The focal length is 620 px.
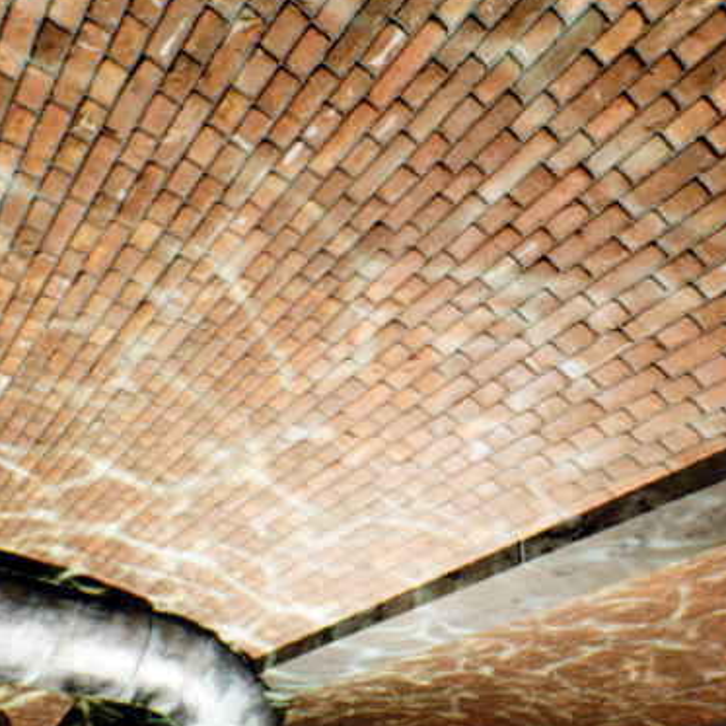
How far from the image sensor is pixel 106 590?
192 inches

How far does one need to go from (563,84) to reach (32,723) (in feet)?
25.4

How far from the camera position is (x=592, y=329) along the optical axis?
7.48 ft

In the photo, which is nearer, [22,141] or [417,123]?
[417,123]

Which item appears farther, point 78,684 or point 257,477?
point 78,684

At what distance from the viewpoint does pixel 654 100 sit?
169 centimetres

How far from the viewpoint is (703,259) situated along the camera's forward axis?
1968mm

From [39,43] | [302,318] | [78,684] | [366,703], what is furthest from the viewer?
[366,703]

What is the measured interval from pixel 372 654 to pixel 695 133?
3990 millimetres

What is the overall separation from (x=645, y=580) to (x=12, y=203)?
4141 millimetres

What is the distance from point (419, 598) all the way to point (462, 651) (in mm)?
2317

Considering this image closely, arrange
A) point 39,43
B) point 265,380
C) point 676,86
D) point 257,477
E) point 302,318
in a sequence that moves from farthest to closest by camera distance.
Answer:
point 257,477, point 265,380, point 302,318, point 39,43, point 676,86

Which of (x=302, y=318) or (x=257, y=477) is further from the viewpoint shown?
(x=257, y=477)

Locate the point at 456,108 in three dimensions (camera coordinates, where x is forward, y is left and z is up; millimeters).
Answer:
(1837, -289, 764)

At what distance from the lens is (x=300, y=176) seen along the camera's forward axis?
2098 mm

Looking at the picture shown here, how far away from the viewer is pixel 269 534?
3849 mm

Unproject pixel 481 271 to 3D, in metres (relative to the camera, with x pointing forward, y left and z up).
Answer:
(2.24, -0.45, 0.34)

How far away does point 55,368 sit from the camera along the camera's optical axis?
9.94 ft

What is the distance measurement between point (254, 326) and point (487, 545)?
5.78 feet

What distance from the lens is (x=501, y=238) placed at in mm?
2125

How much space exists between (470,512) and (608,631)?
3.07 meters

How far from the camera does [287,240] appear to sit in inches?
90.8

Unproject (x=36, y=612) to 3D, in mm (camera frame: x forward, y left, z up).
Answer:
(4284, 1982, -1550)
